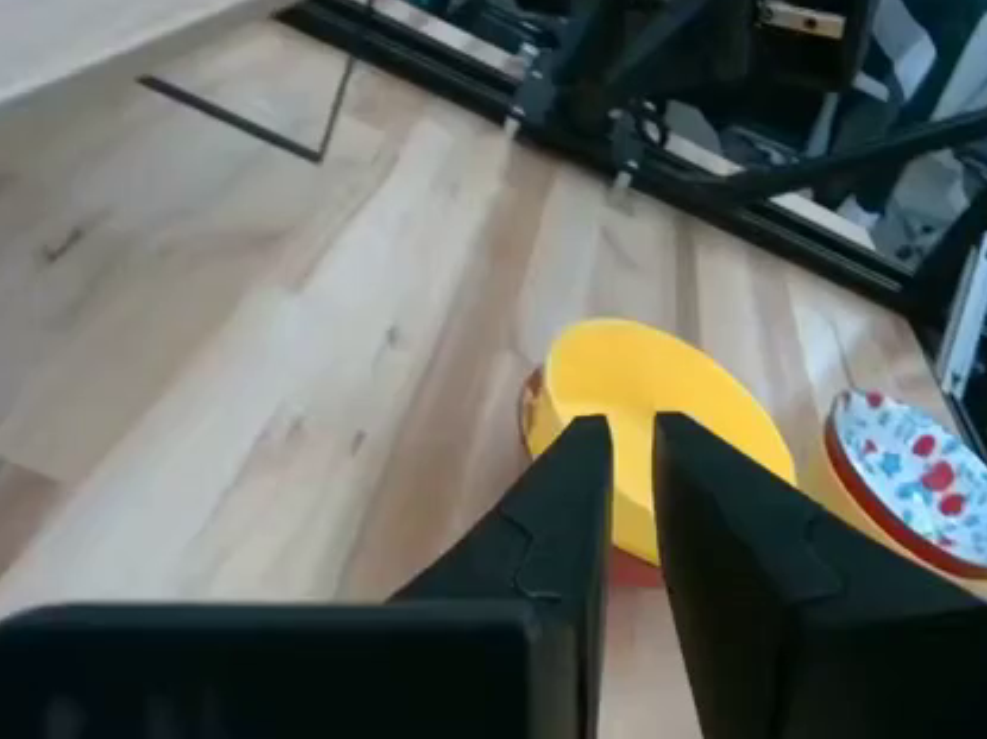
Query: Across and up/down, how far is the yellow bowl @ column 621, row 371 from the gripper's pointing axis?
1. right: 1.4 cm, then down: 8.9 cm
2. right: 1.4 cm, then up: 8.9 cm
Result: 1
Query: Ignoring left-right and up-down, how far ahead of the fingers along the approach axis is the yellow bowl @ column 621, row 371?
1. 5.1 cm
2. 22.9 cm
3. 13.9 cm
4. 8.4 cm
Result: 2
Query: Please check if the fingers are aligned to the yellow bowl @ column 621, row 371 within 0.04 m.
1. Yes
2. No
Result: 2
